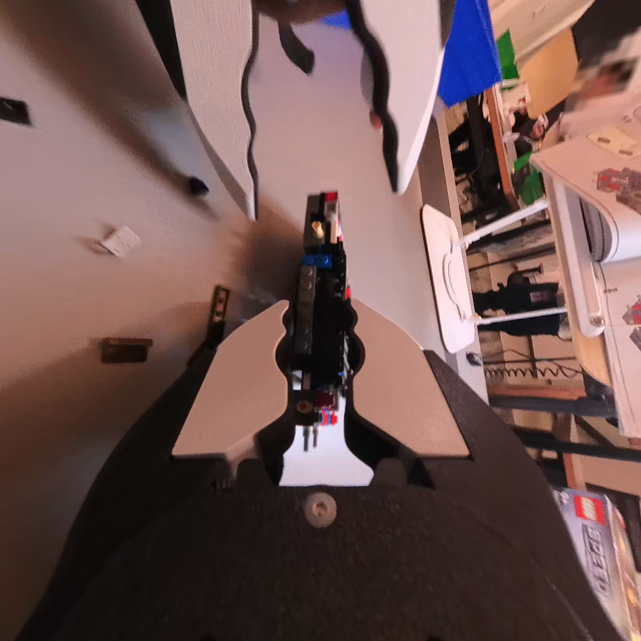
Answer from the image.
Question: Camera-to-surface at (533, 205) range? Measure in inches. Roughly is fine.
Answer: ~14 inches

Question: Estimate how far from the lens the surface at (371, 13) is. Measure in inches. Roughly is fine.
Answer: ~4 inches

Question: What depth does the camera see the surface at (80, 350) at? Measure in inches. Roughly is fine.
Answer: ~4 inches

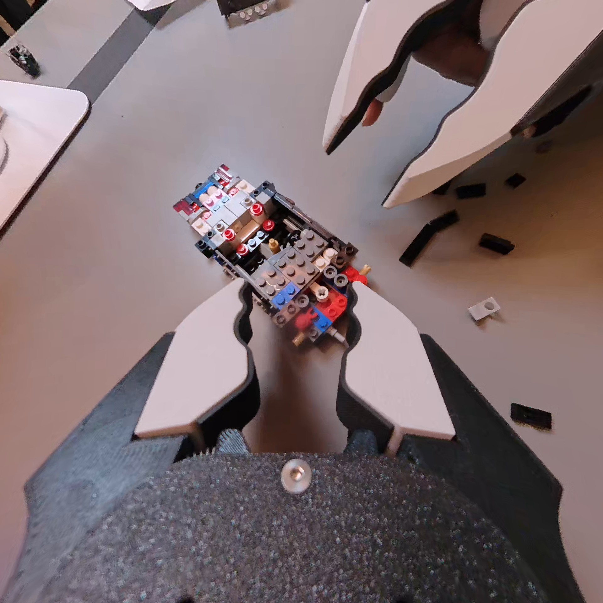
Question: Camera-to-surface at (46, 143) range? Measure in inches. Roughly is fine.
Answer: ~9 inches

Question: Estimate how far from the lens the surface at (13, 433) is. Measure in inches. Roughly is fine.
Answer: ~6 inches

Question: What depth does the camera see the surface at (40, 203) at? Measure in inches. Roughly is fine.
Answer: ~9 inches

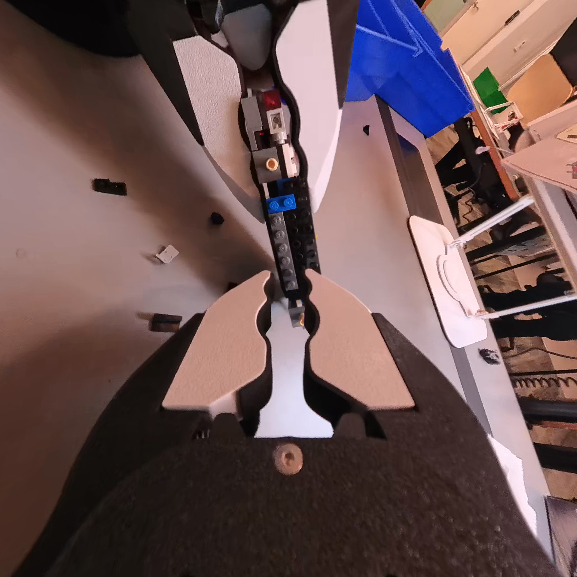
Question: Camera-to-surface at (444, 187) range? Measure in inches. Roughly is fine.
Answer: ~100 inches

Question: Estimate how far from the lens the surface at (143, 281) is. Measure in inches. Roughly is fine.
Answer: ~6 inches

Question: What depth does the camera see the surface at (300, 122) at? Measure in inches. Roughly is fine.
Answer: ~5 inches

